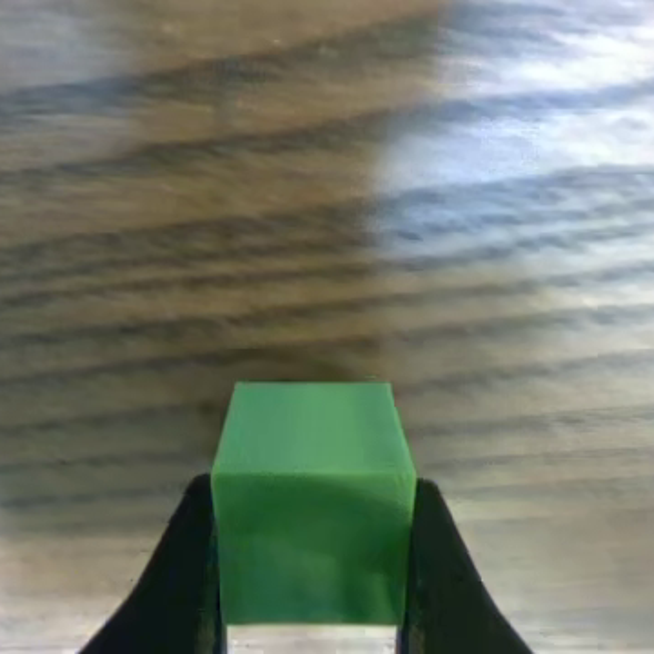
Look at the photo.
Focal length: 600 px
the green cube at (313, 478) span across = 0.03 m
